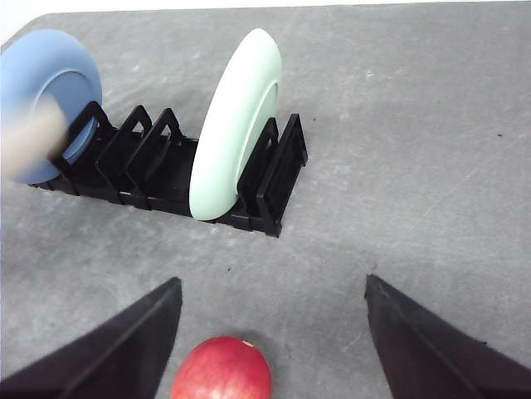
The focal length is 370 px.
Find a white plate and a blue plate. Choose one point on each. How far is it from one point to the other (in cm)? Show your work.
White plate: pixel (244, 101), depth ≈ 30.7 cm
Blue plate: pixel (46, 62), depth ≈ 42.2 cm
Gap in the image plane ≈ 24.1 cm
Depth gap = 42.2 − 30.7 = 11.5 cm
Distance = √(gap in the image plane² + depth gap²) = √(24.1² + 11.5²) = 26.7 cm
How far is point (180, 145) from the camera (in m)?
0.530
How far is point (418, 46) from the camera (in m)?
0.566
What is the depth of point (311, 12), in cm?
68.3
